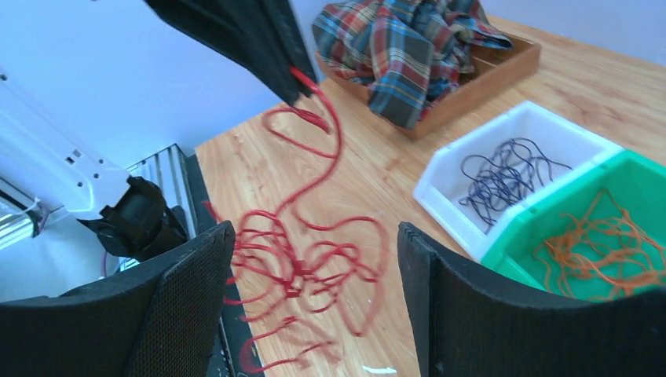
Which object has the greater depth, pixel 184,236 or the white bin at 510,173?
pixel 184,236
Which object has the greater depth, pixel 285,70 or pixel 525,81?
pixel 525,81
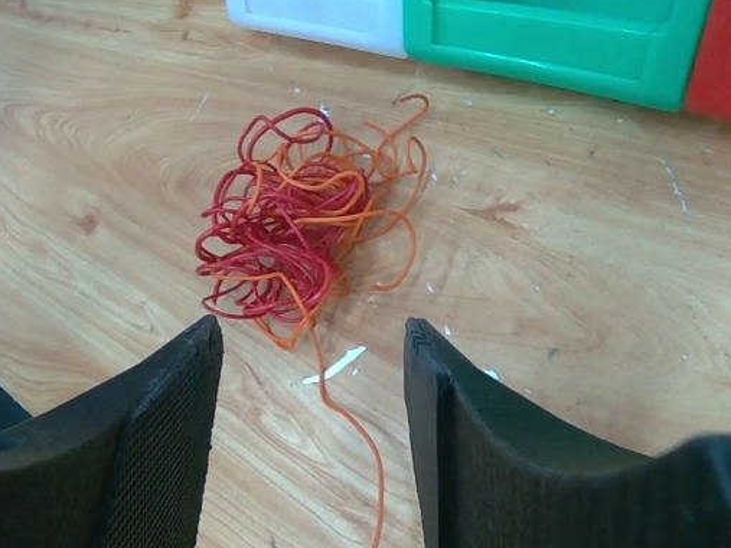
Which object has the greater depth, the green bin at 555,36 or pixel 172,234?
pixel 172,234
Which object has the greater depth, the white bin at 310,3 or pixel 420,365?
the white bin at 310,3
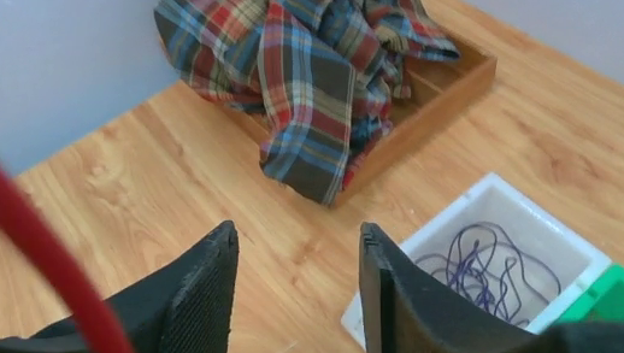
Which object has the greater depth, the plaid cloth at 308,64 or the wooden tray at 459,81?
the wooden tray
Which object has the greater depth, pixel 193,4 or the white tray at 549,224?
pixel 193,4
